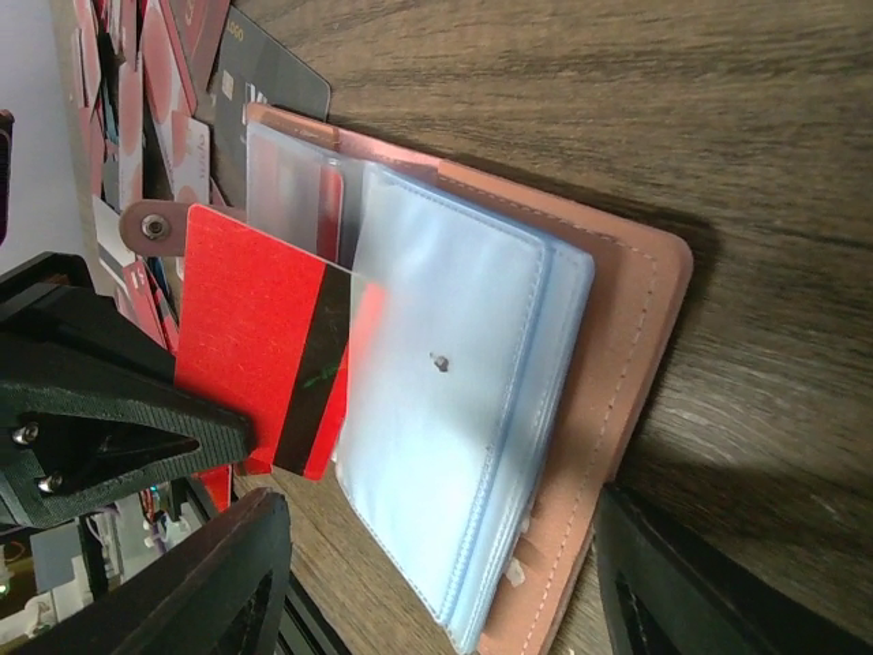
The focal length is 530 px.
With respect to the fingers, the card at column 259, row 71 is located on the left.
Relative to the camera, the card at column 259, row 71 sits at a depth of 7.1 in.
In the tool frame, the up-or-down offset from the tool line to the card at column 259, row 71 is 2.9 in up.
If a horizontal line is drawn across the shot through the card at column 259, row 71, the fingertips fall below it.
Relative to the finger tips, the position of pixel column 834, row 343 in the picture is higher.
